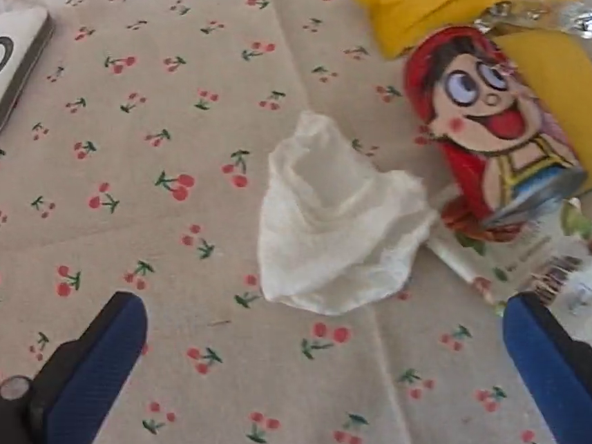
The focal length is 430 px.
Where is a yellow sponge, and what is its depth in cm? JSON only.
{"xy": [577, 99], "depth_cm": 18.3}
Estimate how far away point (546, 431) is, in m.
0.14
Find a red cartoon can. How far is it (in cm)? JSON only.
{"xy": [492, 128], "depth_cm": 14.7}
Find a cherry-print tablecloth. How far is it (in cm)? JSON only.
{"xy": [176, 434], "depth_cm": 13.1}
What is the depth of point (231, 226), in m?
0.17
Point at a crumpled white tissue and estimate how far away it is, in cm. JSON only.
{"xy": [337, 217], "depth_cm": 15.2}
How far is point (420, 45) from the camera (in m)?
0.18
